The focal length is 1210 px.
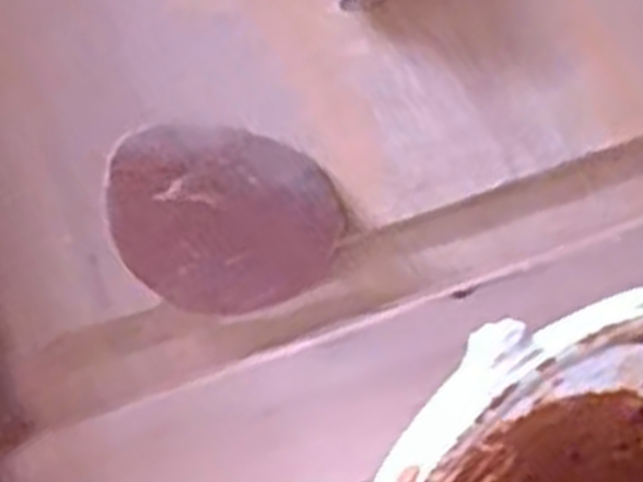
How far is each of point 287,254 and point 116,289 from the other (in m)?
0.063

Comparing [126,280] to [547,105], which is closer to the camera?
[126,280]

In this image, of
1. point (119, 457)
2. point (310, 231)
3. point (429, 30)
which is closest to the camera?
point (119, 457)

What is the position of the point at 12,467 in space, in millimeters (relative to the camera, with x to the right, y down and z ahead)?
(-101, 74, 405)

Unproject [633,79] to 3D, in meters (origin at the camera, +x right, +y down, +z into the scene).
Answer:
(0.132, -0.068, 0.505)

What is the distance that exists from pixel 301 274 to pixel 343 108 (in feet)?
0.258

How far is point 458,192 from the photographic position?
0.465m

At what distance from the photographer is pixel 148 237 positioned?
0.444m

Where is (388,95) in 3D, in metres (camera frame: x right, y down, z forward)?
(0.027, -0.059, 0.491)

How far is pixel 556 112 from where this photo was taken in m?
0.488

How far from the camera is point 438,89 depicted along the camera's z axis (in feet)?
1.618

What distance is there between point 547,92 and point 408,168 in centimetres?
7.2

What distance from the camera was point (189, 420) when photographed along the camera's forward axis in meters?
0.416

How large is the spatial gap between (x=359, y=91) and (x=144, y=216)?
0.353ft

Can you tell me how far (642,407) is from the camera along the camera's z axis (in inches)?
11.02

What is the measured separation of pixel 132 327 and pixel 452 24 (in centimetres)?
18.7

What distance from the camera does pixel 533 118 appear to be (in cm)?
48.6

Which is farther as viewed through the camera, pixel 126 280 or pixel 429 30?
pixel 429 30

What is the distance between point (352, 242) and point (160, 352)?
81 mm

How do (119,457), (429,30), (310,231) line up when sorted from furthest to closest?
(429,30) > (310,231) > (119,457)

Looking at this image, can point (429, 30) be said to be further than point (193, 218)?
Yes

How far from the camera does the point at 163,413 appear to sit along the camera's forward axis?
1.368 feet

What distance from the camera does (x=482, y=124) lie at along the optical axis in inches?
19.01
